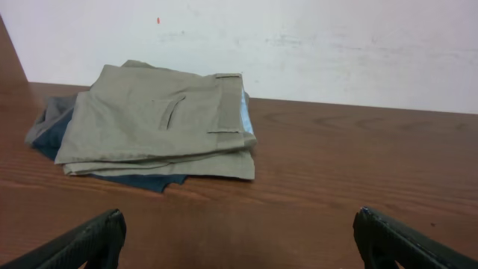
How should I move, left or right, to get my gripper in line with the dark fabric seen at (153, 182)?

Left

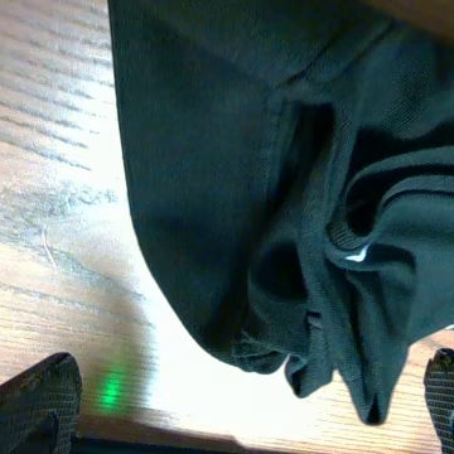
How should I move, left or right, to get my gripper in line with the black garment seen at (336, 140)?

Right

